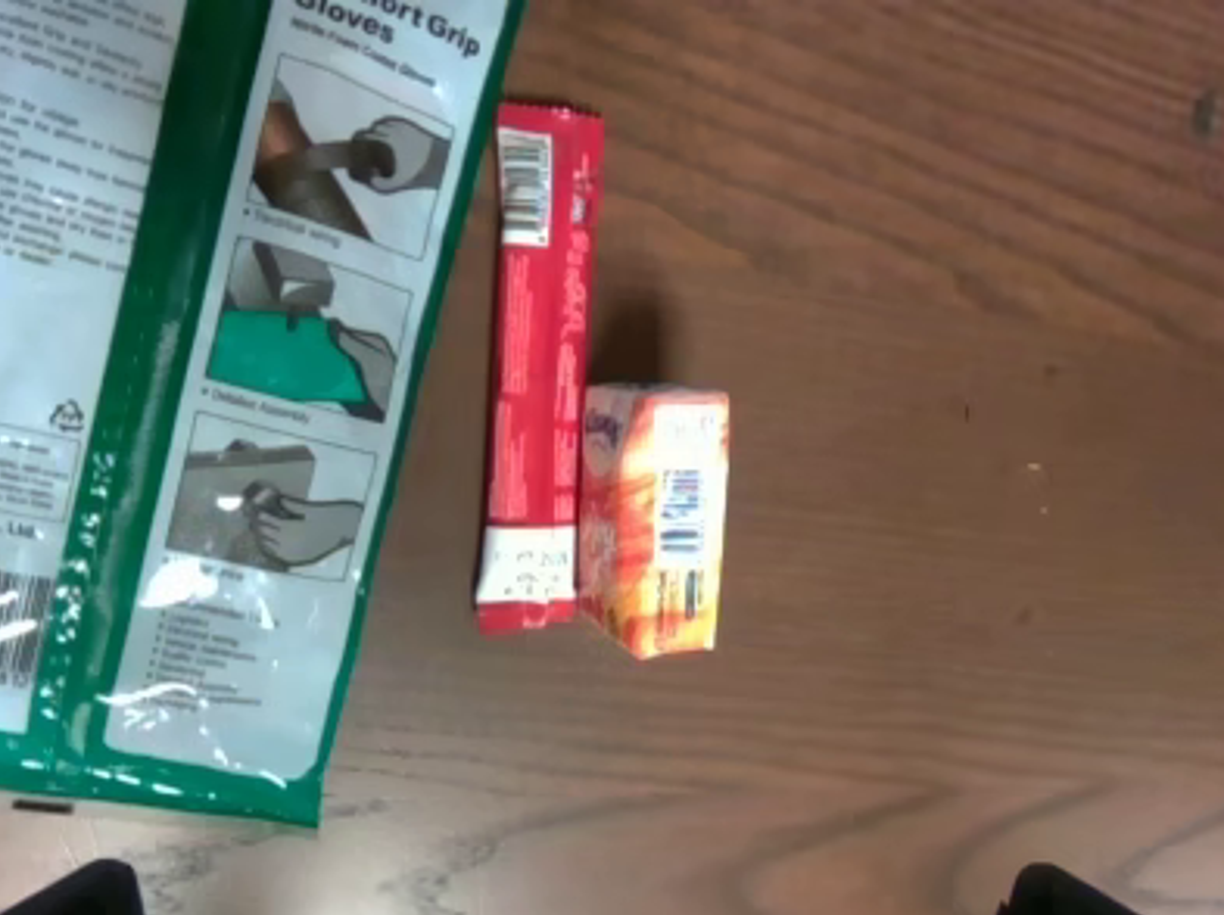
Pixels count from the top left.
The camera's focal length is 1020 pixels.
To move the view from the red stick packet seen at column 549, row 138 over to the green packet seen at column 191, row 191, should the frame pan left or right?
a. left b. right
a.
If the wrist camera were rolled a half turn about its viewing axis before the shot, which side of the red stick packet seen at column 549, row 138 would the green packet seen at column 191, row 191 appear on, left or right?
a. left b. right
b.
